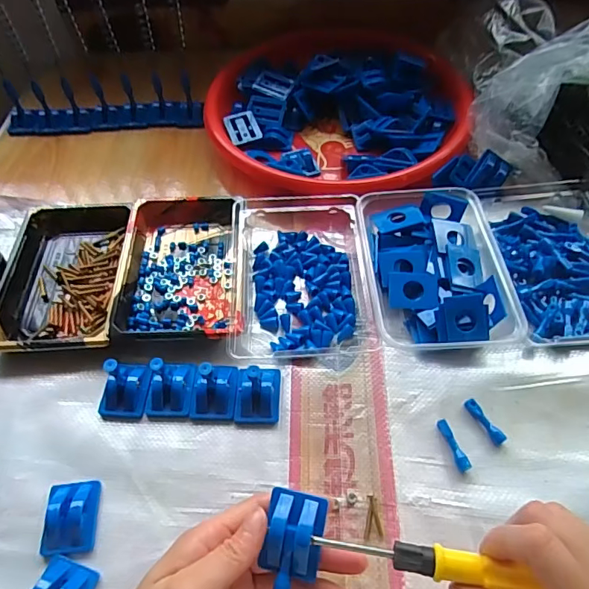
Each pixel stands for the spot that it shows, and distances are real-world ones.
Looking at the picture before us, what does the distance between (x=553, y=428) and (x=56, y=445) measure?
37.3 cm

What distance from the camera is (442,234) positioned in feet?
1.38

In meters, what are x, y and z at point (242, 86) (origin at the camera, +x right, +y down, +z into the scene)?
(-0.065, -0.260, 0.590)

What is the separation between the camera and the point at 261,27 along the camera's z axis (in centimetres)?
67.1

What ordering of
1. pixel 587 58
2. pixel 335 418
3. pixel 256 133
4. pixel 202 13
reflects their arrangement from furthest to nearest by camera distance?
pixel 202 13 > pixel 256 133 > pixel 587 58 > pixel 335 418

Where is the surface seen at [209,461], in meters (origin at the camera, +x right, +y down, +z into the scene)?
(-0.062, 0.122, 0.344)

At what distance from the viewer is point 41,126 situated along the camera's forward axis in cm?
58.6

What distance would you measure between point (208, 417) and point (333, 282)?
0.16 meters

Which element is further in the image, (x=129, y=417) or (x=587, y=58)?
(x=587, y=58)

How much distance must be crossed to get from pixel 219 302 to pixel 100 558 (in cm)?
21.2

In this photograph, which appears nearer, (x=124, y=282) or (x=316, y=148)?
(x=124, y=282)

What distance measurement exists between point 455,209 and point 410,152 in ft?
0.32

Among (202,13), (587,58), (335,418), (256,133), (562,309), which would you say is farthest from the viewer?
(202,13)

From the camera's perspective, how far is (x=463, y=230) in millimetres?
444

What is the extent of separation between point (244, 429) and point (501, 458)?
188mm

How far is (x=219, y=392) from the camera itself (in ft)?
1.19

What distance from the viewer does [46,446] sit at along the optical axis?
0.35 metres

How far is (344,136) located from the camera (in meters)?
0.56

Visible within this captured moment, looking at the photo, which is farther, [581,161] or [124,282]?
[581,161]

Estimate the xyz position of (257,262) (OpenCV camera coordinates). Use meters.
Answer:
(-0.035, -0.030, 0.444)

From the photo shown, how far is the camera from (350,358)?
0.39 metres

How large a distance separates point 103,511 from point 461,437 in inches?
10.25

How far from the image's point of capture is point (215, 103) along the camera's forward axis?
1.809 feet
